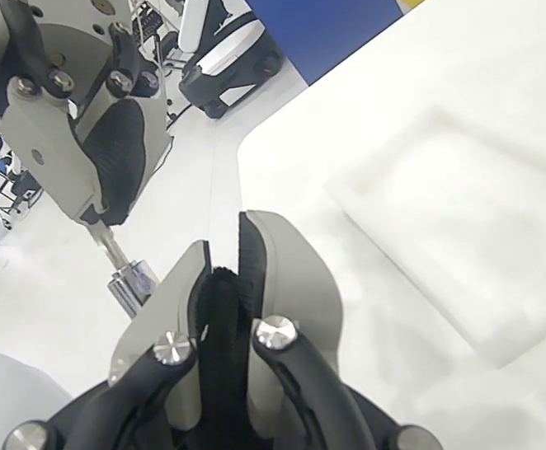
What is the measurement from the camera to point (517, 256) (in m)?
0.342

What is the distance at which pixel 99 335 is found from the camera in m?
1.969

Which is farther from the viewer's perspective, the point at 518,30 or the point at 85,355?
the point at 85,355

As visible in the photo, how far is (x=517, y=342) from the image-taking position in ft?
0.944

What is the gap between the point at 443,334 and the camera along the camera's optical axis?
13.34 inches

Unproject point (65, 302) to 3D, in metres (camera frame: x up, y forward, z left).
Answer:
(-0.519, 2.449, 1.365)

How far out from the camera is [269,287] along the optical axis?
0.100 m

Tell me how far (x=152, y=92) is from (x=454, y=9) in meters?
0.593

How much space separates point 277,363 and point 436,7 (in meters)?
0.699

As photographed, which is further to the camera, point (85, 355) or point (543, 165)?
point (85, 355)

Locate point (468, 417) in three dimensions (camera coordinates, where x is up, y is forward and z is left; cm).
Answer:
(-13.5, 29.3, -13.7)

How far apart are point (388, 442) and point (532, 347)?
28.0cm

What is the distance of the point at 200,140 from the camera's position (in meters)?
2.630

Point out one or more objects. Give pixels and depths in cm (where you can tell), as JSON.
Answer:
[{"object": "silver cylinder", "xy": [132, 287]}, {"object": "key", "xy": [112, 247]}, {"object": "black sleeve", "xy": [220, 319], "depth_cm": 10.8}, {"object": "shallow white foam tray", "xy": [501, 236], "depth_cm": 35.8}]

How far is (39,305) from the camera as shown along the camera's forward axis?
8.781 feet

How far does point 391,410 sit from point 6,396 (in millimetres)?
408

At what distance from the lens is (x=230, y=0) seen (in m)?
2.511

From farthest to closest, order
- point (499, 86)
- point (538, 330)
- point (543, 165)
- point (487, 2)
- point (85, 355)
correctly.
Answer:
point (85, 355), point (487, 2), point (499, 86), point (543, 165), point (538, 330)
